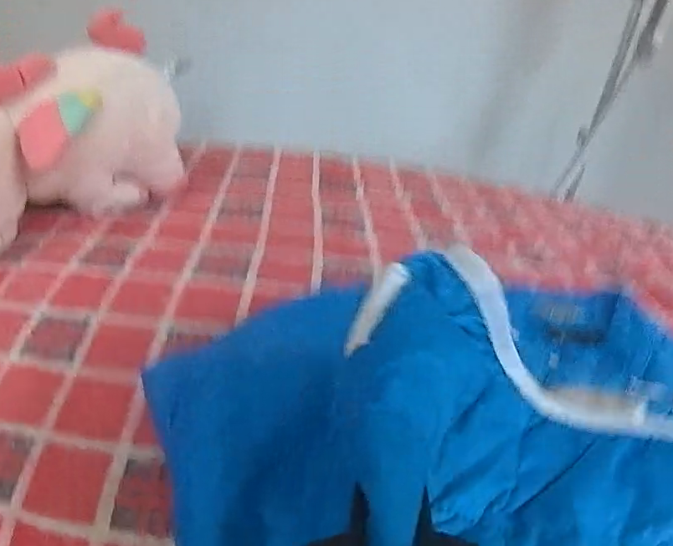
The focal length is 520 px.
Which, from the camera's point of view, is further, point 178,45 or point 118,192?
point 178,45

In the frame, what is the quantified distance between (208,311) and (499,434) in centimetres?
21.9

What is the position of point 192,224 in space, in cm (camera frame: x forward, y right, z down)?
(43.0, -12.1, -4.4)

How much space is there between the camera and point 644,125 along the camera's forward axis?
94.1 cm

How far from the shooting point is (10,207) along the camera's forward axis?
0.356 m

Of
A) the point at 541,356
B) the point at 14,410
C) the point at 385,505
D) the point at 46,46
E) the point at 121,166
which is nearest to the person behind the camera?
the point at 385,505

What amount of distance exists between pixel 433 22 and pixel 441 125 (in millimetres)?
213

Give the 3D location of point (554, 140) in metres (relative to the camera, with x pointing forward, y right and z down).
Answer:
(1.021, 0.452, -0.300)

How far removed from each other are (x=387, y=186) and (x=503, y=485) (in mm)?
441

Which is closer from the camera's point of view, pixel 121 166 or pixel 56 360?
pixel 56 360

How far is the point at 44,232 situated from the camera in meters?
0.396

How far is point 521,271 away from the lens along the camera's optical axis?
0.438m

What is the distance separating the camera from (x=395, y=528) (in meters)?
0.098

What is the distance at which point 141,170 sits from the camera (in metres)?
0.448

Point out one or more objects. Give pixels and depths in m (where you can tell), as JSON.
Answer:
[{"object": "pink plush toy", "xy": [43, 149], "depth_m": 0.339}, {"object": "white-edged collar", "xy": [554, 404]}, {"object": "blue jacket", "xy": [554, 496]}]

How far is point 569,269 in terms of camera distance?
46.0 centimetres

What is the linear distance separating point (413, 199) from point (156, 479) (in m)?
0.400

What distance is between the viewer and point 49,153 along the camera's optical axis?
0.341 m
